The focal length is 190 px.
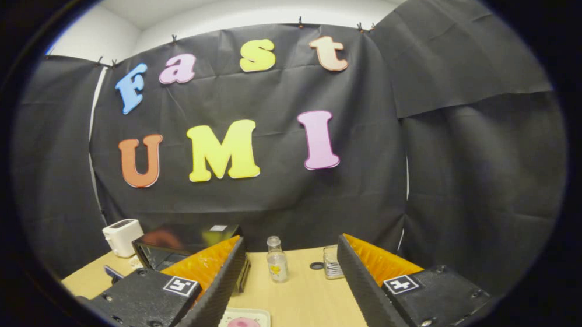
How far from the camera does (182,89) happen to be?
2.702 feet

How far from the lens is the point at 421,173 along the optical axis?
2.562 feet

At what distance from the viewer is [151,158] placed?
789 millimetres

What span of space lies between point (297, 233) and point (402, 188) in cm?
62.8

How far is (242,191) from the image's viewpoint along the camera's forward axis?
0.850 metres

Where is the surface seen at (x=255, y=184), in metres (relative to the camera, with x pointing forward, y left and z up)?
(0.859, 0.163, -0.110)

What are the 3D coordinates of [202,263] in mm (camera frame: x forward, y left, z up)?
(96, 57, -73)

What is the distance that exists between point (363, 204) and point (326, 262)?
1.549 ft

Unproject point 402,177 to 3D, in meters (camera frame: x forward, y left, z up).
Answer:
(0.905, -0.614, -0.085)

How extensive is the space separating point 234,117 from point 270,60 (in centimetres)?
43.2

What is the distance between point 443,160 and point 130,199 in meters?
1.595

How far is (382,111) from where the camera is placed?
3.011ft

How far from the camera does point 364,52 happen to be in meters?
0.929

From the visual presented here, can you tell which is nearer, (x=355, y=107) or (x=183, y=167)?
(x=183, y=167)

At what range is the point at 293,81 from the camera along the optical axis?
0.902 m

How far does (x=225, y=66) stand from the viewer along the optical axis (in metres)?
0.863

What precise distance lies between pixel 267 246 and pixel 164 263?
50.9 cm

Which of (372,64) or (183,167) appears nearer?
(183,167)

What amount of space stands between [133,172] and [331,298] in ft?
3.651

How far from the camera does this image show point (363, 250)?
0.115 meters
